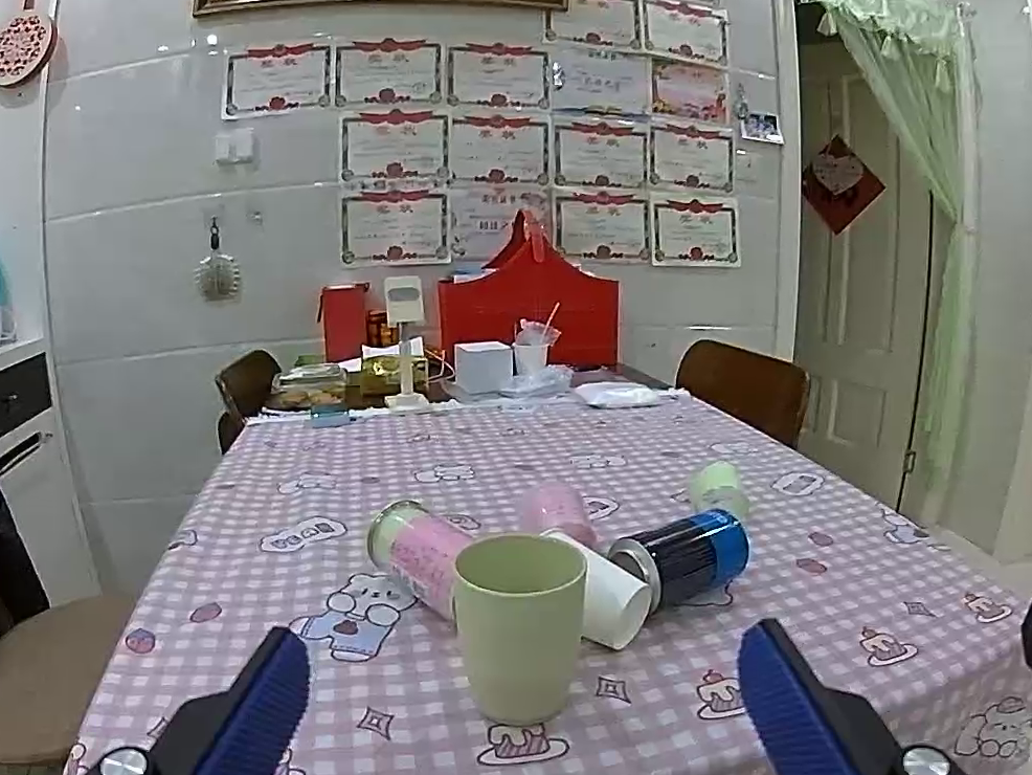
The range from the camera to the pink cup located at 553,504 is 23 inches.
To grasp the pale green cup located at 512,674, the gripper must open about 3 inches.
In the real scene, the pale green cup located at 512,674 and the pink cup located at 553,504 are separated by 10 inches, point to point.
